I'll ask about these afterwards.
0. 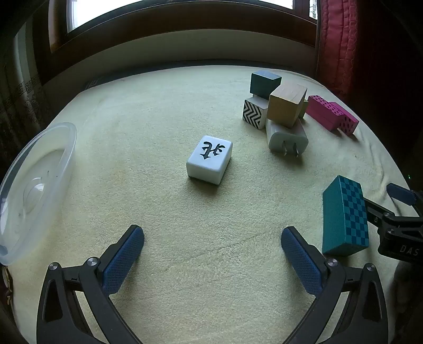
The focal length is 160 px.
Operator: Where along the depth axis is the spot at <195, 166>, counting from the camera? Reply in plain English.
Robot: The spot at <195, 166> has a depth from the camera of 12.1cm.
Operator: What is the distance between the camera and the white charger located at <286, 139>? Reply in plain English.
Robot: The white charger located at <286, 139> has a depth from the camera of 13.9cm.
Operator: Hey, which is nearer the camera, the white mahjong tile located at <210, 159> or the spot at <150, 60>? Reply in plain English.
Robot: For the white mahjong tile located at <210, 159> versus the spot at <150, 60>, closer to the camera is the white mahjong tile located at <210, 159>.
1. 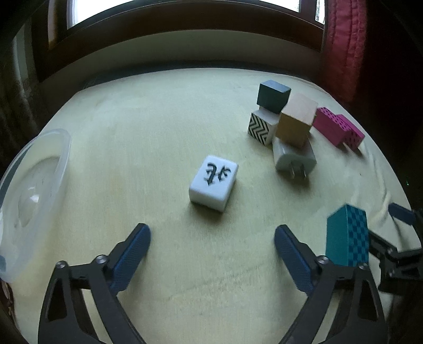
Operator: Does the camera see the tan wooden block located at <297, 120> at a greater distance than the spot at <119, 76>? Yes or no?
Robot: No.
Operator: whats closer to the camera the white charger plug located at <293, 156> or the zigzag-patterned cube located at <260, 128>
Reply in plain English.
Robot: Looking at the white charger plug located at <293, 156> and the zigzag-patterned cube located at <260, 128>, what sits nearer the lens is the white charger plug.
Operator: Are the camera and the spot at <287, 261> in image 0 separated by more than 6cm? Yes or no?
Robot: Yes.
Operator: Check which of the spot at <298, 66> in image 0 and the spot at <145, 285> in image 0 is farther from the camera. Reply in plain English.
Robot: Of the spot at <298, 66> in image 0 and the spot at <145, 285> in image 0, the more distant from the viewpoint is the spot at <298, 66> in image 0.
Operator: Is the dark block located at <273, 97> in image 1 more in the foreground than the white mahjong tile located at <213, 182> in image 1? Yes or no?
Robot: No.
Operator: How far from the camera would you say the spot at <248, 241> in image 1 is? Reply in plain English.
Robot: The distance from the camera to the spot at <248, 241> in image 1 is 11.0cm.
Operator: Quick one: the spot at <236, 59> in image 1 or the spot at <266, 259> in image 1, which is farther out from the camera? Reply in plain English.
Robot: Of the spot at <266, 259> in image 1 and the spot at <236, 59> in image 1, the more remote from the camera is the spot at <236, 59> in image 1.
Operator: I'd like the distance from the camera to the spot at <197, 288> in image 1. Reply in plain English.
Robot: Relative to the camera, the spot at <197, 288> in image 1 sits at a depth of 8.9cm.
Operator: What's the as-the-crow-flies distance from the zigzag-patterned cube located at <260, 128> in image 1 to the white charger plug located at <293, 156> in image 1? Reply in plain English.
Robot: Straight-line distance, the zigzag-patterned cube located at <260, 128> in image 1 to the white charger plug located at <293, 156> in image 1: 5.1cm.
